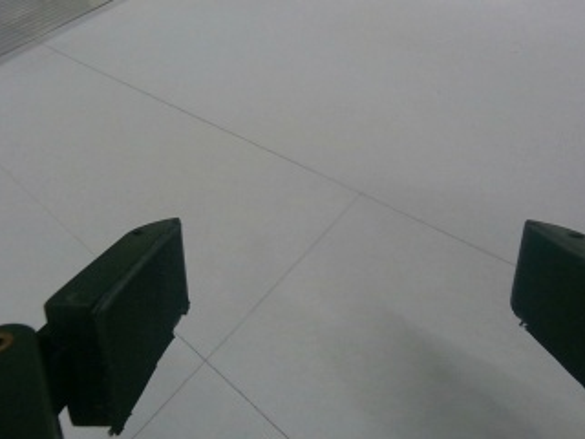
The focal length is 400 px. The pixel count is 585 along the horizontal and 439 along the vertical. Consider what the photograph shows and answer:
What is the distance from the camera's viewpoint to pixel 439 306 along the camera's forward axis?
0.449 feet

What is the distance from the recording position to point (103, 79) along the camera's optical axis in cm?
28.8

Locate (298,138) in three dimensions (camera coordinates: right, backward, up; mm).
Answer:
(4, -210, 43)

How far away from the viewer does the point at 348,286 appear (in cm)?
14.9

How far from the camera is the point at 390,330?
13.5cm

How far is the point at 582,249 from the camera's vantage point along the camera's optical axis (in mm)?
72

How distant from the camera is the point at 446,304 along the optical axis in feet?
0.448

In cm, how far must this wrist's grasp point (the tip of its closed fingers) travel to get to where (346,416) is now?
5.4

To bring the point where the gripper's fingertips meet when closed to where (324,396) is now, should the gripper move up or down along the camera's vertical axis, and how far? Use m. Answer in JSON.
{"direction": "down", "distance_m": 0.050}

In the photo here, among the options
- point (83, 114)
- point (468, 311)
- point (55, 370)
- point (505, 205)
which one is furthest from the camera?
point (83, 114)

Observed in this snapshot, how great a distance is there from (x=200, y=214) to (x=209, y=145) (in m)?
0.050

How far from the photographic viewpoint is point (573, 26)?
0.232 metres

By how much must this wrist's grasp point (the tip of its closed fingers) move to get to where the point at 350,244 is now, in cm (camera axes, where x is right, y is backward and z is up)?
(0.9, -4.9, -0.4)

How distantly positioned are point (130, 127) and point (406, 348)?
0.665 feet

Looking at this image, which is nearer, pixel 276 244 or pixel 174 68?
pixel 276 244

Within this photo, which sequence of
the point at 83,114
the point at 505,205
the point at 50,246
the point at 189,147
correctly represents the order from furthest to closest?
the point at 83,114 → the point at 189,147 → the point at 50,246 → the point at 505,205

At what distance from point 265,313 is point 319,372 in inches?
1.18

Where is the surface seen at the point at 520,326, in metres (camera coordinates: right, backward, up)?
(0.075, -0.126, -0.035)

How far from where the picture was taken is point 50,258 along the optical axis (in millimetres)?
187

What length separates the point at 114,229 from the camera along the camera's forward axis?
7.54 inches

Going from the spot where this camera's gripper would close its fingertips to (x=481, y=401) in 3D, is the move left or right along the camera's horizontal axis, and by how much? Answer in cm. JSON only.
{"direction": "right", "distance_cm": 4.2}

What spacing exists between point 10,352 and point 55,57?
1.111ft

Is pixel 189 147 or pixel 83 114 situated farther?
pixel 83 114

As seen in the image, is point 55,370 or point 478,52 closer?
point 55,370

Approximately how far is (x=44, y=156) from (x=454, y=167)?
0.749 feet

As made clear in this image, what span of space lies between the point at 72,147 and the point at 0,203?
1.90 inches

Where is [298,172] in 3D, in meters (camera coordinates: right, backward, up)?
(0.003, -0.193, 0.023)
